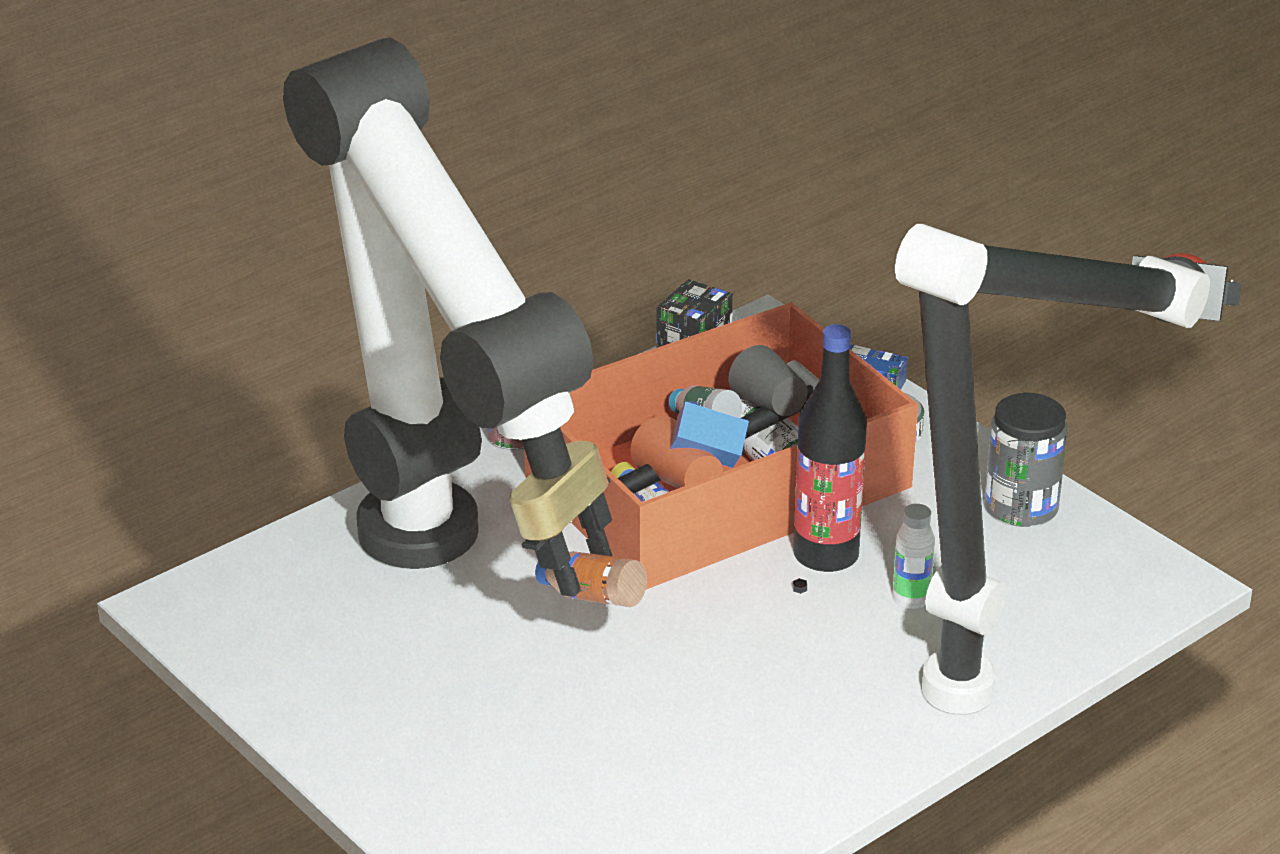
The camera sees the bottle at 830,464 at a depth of 3.03 m.
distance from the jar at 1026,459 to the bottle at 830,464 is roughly 0.25 m
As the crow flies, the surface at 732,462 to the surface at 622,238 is 1.88 m.
